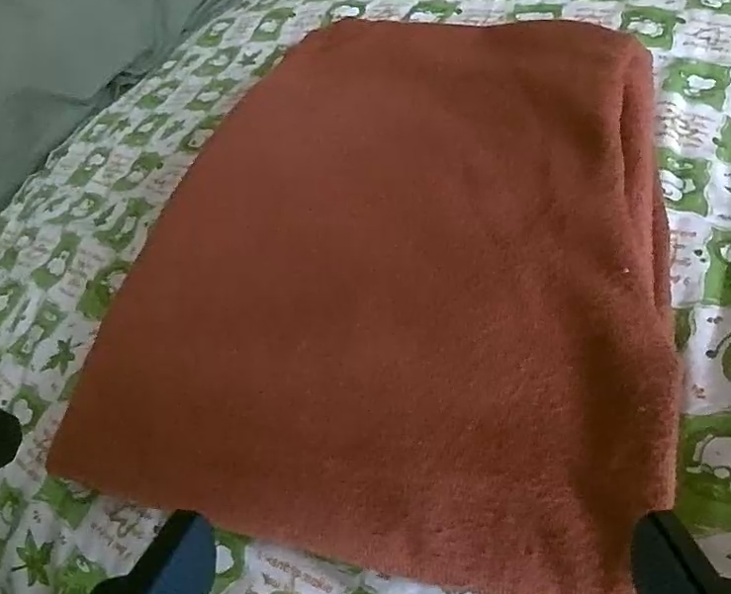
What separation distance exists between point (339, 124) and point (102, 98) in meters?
0.365

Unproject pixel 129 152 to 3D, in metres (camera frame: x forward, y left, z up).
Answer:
(0.469, 0.195, 0.121)

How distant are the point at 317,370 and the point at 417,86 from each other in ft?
0.603

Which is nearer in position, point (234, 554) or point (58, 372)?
point (234, 554)

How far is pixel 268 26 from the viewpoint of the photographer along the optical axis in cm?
51.8

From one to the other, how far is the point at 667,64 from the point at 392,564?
322mm

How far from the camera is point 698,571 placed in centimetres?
8.0

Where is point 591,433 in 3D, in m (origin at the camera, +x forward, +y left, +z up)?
(0.164, -0.064, -0.039)

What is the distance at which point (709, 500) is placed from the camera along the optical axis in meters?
0.167

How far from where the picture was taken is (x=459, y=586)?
15.5 cm

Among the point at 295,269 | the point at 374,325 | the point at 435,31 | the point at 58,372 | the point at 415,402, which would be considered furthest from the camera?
the point at 435,31

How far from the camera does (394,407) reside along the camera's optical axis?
0.622 feet

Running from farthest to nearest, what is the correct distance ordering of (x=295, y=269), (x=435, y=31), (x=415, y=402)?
1. (x=435, y=31)
2. (x=295, y=269)
3. (x=415, y=402)

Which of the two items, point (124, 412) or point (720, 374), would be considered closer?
point (720, 374)

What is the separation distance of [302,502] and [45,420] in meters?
0.187

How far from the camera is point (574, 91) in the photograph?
0.253 metres

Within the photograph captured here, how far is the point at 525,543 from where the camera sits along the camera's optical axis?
151mm

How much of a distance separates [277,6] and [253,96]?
0.236 meters

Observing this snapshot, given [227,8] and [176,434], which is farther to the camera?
[227,8]

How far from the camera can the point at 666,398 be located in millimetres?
156

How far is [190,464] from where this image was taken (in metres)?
0.203

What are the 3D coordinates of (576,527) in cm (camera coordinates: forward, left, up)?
(14.8, -5.6, -6.1)

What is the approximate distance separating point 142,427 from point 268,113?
193mm
